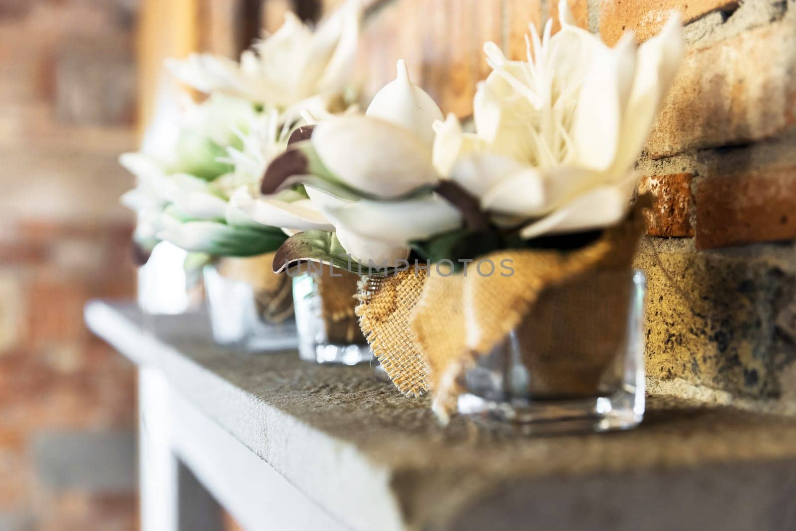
What's the actual width across the small glass cup near (567, 362)?
Answer: 0.082 m
Give the depth of the cream flower petal near (604, 105) relative to the camera.
Answer: 0.493 m
What's the z-distance of the burlap wrap near (500, 307) from the camera?
Answer: 0.473 m
